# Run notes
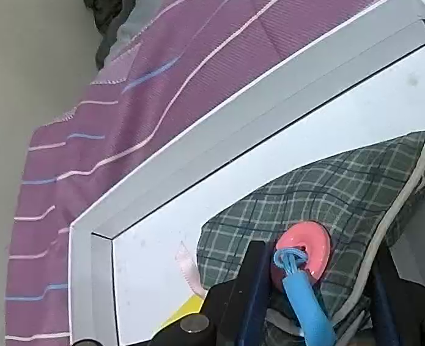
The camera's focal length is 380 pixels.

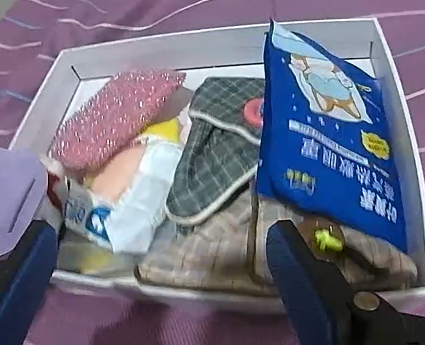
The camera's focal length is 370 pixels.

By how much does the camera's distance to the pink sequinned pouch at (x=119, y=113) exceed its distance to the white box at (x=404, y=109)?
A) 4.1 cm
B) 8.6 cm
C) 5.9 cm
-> C
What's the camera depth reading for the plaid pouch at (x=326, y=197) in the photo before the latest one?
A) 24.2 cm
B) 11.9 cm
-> B
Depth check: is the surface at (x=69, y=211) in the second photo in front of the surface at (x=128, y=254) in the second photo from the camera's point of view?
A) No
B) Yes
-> A
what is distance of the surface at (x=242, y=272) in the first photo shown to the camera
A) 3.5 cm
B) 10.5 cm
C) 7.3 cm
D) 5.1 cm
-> B
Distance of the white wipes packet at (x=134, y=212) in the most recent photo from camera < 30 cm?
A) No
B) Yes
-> B
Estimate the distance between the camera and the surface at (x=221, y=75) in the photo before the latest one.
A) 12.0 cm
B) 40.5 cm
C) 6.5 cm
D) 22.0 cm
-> D
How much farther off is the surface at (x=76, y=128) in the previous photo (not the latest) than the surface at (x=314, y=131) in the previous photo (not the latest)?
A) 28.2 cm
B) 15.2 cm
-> B
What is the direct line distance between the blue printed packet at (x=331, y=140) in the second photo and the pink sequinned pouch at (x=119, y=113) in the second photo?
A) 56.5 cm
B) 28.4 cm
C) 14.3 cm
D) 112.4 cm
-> C
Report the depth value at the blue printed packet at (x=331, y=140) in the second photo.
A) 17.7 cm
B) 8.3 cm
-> A
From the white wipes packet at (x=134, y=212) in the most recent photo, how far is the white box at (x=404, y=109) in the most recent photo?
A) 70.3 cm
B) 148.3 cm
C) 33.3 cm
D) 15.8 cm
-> D
